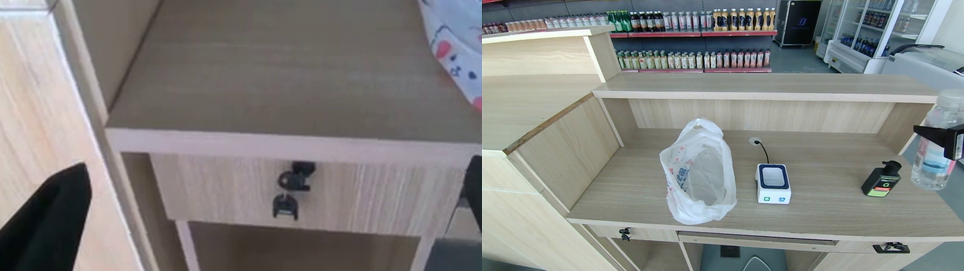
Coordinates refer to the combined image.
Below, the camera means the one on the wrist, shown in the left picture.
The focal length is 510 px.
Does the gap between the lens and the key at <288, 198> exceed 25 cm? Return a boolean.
true
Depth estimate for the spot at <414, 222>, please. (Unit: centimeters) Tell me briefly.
It's roughly 51.2 cm from the lens.
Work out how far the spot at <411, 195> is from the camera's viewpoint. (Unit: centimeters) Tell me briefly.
The camera is 48.5 cm from the spot at <411, 195>.
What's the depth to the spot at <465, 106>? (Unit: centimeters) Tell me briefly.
Close to 45.7 cm.
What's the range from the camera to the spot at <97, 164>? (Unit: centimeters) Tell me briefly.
Depth: 48.7 cm.
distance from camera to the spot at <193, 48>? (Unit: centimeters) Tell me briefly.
53.6 cm from the camera.
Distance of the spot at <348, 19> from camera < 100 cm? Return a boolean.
true
